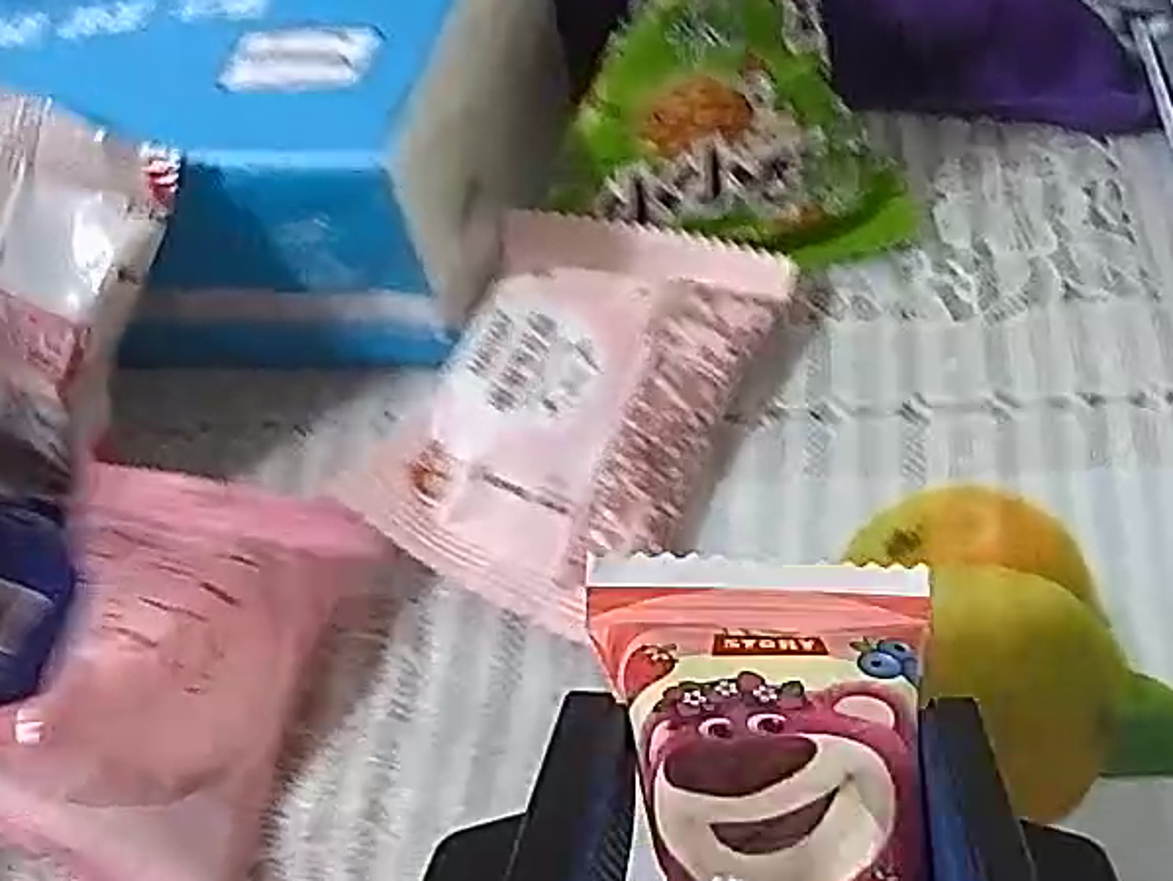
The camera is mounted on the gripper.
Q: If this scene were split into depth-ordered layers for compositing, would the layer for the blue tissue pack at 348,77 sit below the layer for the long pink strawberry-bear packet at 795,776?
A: Yes
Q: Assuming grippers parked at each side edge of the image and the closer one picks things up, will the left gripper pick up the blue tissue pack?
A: Yes
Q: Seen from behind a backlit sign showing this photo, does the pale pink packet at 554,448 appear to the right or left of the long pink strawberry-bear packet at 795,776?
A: Right
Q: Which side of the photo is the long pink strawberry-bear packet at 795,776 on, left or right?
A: Right
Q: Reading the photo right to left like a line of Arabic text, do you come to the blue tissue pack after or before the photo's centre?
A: After
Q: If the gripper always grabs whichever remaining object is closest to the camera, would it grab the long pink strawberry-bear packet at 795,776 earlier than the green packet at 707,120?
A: Yes
